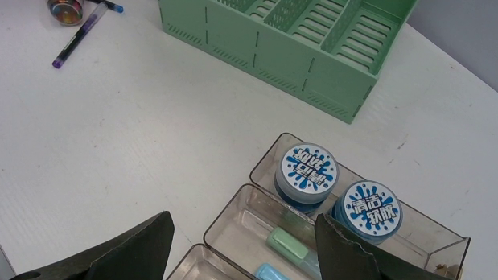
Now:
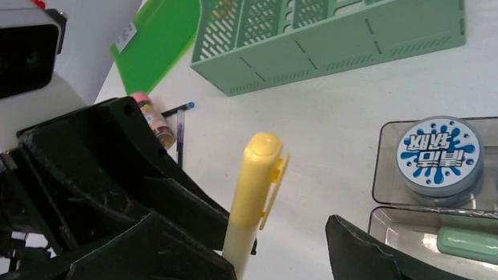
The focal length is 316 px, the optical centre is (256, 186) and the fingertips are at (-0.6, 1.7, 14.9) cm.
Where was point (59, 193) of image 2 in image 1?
out of view
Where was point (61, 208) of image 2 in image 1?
out of view
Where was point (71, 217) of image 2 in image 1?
out of view
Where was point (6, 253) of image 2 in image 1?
out of view
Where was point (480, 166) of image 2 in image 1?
[329, 192]
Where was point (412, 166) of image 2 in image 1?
[290, 168]
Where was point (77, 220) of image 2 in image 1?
out of view
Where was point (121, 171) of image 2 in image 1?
out of view
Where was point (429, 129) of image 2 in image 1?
[313, 152]
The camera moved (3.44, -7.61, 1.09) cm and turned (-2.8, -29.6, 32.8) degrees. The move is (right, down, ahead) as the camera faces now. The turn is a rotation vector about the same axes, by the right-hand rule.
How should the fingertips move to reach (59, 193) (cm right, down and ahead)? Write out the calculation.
Match in image 1: out of view, so can't triangulate
Estimated depth ≈ 15.7 cm
Right of the camera = (x − centre x) × depth / focal length = (59 − 256) × 15.7 / 316 = -9.8 cm
Down from the camera = (y − centre y) × depth / focal length = (193 − 186) × 15.7 / 316 = 0.3 cm
From the fingertips = (right, down, depth) − fingertips = (-9.8, 0.3, 15.7) − (-0.6, 1.7, 14.9) = (-9.2, -1.4, 0.8) cm
Between the fingers? no
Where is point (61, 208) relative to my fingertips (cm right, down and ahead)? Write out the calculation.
Match in image 1: out of view, so can't triangulate
Estimated depth ≈ 15.8 cm
Right of the camera ≈ -9.9 cm
Down from the camera ≈ 1.1 cm
From the fingertips = (right, down, depth) − fingertips = (-9.9, 1.1, 15.8) − (-0.6, 1.7, 14.9) = (-9.3, -0.6, 0.9) cm
Between the fingers? no
